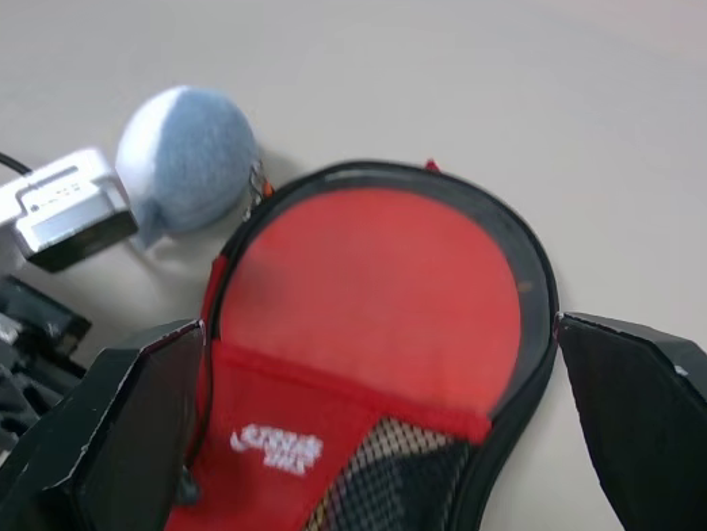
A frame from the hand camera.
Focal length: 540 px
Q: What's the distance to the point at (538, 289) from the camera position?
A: roughly 0.269 meters
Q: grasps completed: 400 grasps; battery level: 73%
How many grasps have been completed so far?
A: 400 grasps
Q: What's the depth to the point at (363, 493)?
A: roughly 0.201 meters
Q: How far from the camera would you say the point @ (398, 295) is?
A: roughly 0.263 meters
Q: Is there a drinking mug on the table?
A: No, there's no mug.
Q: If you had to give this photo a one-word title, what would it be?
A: Pouch
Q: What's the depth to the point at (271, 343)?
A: roughly 0.240 meters
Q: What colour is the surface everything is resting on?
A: The surface is a pale grey or off-white.
